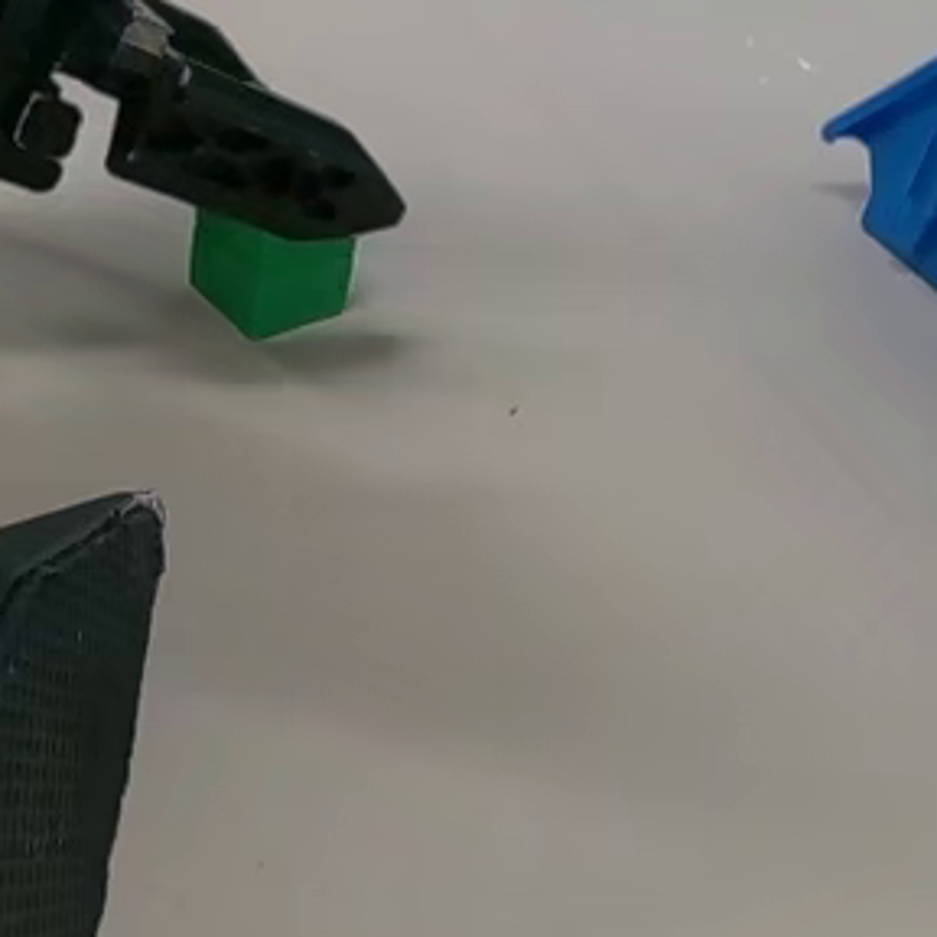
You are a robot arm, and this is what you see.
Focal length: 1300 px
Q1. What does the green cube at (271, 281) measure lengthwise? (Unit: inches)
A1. 1.6 in.

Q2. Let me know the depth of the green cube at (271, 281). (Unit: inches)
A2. 13.1 in.

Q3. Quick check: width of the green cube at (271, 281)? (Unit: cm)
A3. 2.6 cm.

